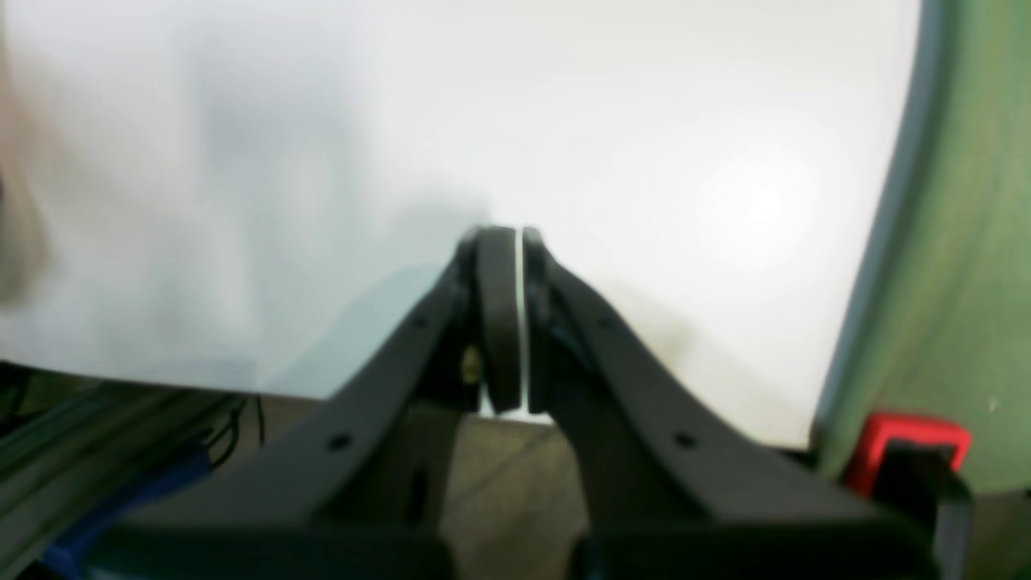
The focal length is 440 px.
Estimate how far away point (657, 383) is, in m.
0.07
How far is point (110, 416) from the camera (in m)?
0.31
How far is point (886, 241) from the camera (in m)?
0.12
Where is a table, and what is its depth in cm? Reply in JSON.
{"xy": [643, 120], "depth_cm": 12.4}
